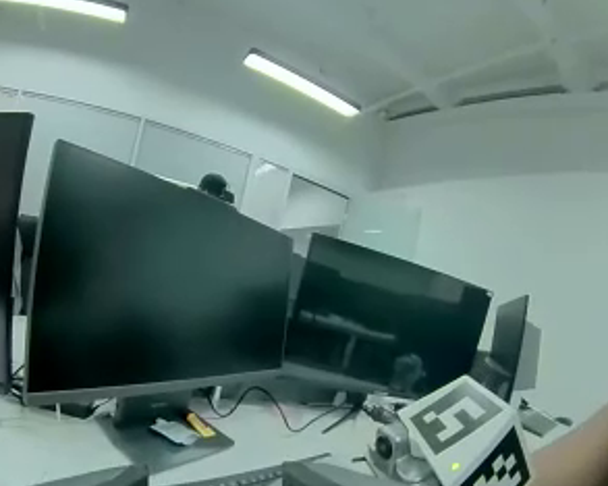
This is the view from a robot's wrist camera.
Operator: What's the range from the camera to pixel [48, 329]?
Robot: About 26.6 cm.
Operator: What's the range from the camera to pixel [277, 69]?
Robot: About 266.7 cm.
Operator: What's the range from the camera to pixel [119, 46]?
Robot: About 262.0 cm.
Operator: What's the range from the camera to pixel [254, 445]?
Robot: About 53.1 cm.
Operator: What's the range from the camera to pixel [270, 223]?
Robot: About 356.1 cm.
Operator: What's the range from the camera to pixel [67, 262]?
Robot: About 29.8 cm.
